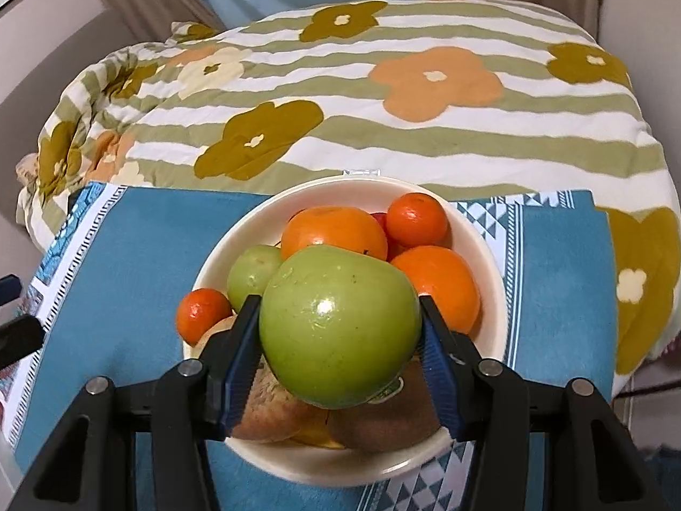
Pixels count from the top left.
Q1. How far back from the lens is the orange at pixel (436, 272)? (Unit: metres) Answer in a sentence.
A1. Along the camera's viewing axis, the orange at pixel (436, 272) is 0.158 m out.

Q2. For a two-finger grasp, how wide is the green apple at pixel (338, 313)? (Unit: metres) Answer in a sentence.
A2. Measured across, the green apple at pixel (338, 313) comes to 0.048 m.

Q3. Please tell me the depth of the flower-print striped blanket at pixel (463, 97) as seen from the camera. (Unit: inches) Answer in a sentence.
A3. The flower-print striped blanket at pixel (463, 97) is at a depth of 23.2 in.

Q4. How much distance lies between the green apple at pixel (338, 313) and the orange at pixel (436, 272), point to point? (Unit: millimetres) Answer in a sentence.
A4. A straight line from the green apple at pixel (338, 313) to the orange at pixel (436, 272) would be 87 mm long.

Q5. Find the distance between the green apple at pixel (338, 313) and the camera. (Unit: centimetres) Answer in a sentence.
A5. The green apple at pixel (338, 313) sits 8.5 cm from the camera.

